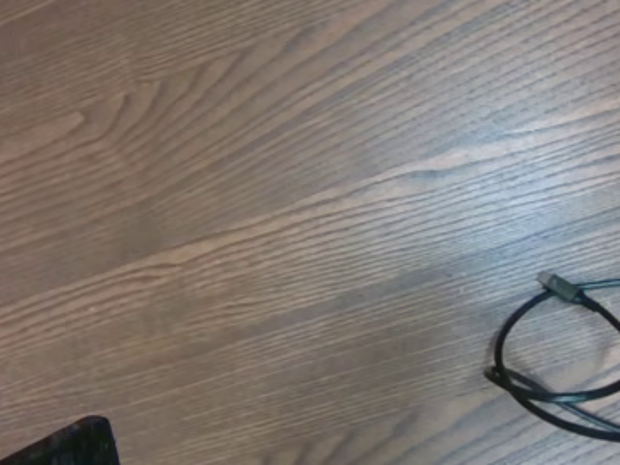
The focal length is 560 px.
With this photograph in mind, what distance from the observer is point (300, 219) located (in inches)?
15.98

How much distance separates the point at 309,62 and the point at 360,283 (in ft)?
0.536

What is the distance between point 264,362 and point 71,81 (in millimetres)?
259

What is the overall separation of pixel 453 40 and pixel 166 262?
26.1 centimetres

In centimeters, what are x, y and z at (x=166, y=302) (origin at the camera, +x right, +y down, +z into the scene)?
(-10.3, 5.1, 42.7)

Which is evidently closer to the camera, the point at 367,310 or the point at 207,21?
the point at 367,310

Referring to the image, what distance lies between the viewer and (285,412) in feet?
1.307

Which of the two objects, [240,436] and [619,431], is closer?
[619,431]

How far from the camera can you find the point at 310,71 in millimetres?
413

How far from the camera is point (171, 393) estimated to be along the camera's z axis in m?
0.421

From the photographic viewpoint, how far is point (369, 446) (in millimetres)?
381

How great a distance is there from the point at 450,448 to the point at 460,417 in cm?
2.2

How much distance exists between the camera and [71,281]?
17.63 inches

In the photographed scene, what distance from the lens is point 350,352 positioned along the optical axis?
1.278 ft

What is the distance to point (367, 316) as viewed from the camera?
38.8 centimetres

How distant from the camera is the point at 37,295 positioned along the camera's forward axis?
1.490 feet

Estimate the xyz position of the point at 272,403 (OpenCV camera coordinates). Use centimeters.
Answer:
(-2.5, 12.1, 40.1)

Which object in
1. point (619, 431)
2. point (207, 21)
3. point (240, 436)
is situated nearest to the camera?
point (619, 431)

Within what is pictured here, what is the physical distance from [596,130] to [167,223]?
31.1cm

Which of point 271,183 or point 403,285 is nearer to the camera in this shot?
point 403,285

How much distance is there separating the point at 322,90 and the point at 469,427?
258 mm

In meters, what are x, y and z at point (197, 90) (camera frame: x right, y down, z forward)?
(-0.081, -0.104, 0.434)

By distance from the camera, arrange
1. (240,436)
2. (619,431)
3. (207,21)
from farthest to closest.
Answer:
(207,21) > (240,436) > (619,431)
